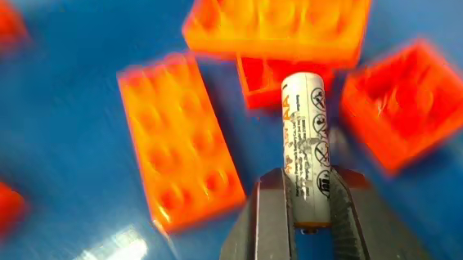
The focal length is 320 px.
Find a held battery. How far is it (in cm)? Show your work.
Position in the image: (307, 151)
Endpoints: (284, 150), (328, 149)
Span in the image = sqrt((328 - 284)^2 + (150 - 149)^2) = 44 px
Actual span: about 1.4 cm
Depth = focal length * actual span / span in the image = 320 * 1.4 / 44 = 10.2 cm
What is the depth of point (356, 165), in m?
0.12
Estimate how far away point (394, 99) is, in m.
0.11
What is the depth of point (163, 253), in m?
0.11
